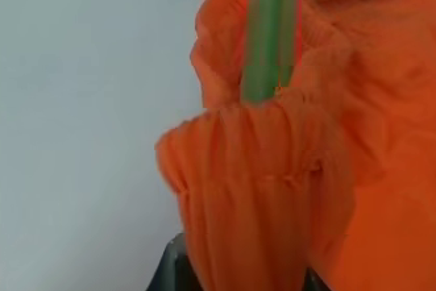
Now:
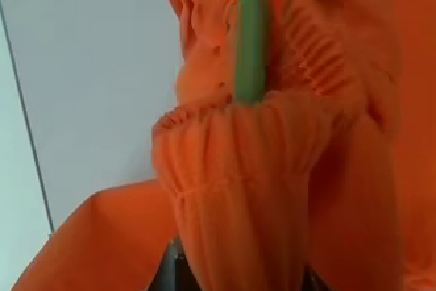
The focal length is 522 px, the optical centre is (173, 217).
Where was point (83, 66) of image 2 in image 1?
[23, 170]
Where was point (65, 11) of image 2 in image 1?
[8, 115]
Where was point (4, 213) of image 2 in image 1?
out of view
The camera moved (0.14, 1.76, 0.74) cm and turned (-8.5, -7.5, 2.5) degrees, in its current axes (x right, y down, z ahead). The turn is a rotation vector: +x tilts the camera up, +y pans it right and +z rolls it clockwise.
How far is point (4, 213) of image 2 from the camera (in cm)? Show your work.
In image 1: out of view, so can't triangulate
Depth by eye ≈ 31.5 cm
